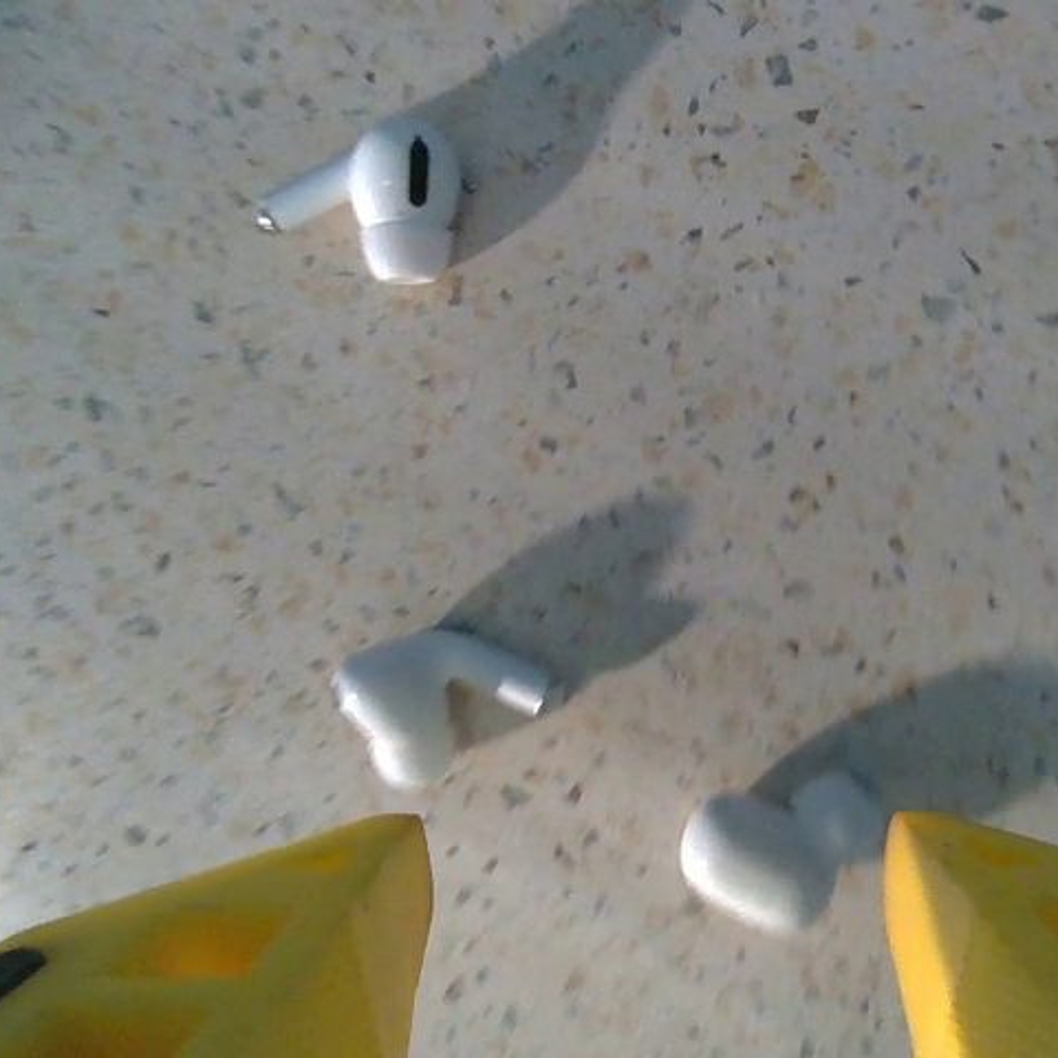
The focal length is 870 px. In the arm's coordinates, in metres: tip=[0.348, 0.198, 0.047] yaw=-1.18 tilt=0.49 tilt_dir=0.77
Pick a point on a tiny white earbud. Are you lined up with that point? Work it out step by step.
Tiny white earbud: pixel (759, 860)
Going straight down, the gripper lands at: (699, 769)
Offset right in the image ~ 0.009 m
Offset up in the image ~ -0.010 m
Image right, in the arm's axes = (cos(yaw), sin(yaw)) = (cos(-1.18), sin(-1.18)) = (0.381, -0.925)
Image up, in the arm's axes = (-sin(yaw), cos(yaw)) = (0.925, 0.381)
Move = offset right * image right + offset up * image up = 0.009 * (0.381, -0.925) + (-0.010) * (0.925, 0.381) = (-0.006, -0.012) m
Target = tip + move = (0.348, 0.198) + (-0.006, -0.012) = (0.342, 0.186) m
Distance to move = sqrt((-0.006)**2 + (-0.012)**2) = 0.013 m
Lined up (within 0.02 m)? 0.013 < 0.02, so yes
